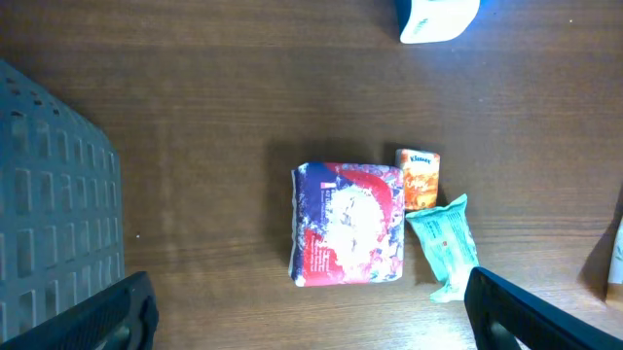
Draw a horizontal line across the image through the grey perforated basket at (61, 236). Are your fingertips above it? No
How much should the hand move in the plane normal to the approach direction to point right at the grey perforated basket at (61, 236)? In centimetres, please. Left by 18.9 centimetres, then down by 7.3 centimetres
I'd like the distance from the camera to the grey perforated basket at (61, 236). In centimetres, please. 23.6 centimetres
